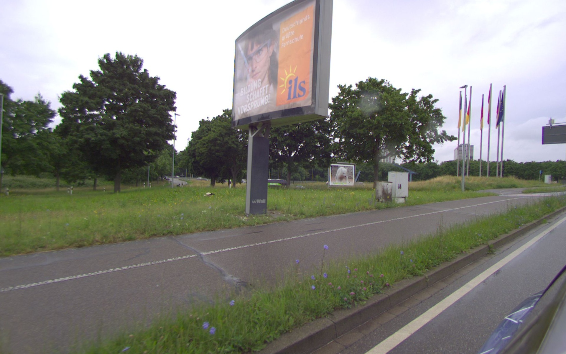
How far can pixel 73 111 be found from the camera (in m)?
27.9

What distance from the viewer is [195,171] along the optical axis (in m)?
56.4

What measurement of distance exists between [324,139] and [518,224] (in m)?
32.7

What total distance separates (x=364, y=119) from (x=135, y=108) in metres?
22.9

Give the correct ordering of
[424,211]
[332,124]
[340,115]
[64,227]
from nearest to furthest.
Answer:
1. [64,227]
2. [424,211]
3. [340,115]
4. [332,124]

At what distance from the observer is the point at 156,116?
2987 centimetres

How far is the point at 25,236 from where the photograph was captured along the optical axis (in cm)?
524

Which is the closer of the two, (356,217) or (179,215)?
(179,215)

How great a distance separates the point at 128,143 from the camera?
27601mm

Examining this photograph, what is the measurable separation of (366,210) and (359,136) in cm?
2582

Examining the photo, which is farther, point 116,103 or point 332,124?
point 332,124

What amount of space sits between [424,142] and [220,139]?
84.0ft

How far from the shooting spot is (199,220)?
7111 mm

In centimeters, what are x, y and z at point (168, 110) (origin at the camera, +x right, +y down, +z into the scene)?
(-1240, -682, 3273)

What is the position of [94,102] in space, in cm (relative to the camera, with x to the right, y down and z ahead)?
(-1828, -680, 2899)

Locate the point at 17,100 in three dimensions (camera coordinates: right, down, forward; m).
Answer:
(-35.90, -9.65, 40.14)

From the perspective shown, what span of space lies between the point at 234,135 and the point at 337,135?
16039mm

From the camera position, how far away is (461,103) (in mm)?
65642

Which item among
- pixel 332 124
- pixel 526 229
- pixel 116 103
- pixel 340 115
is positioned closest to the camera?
pixel 526 229

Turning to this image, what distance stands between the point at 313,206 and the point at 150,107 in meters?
32.2

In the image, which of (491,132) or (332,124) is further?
(491,132)

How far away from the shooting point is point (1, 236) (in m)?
5.22

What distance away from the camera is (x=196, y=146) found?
45.0 metres
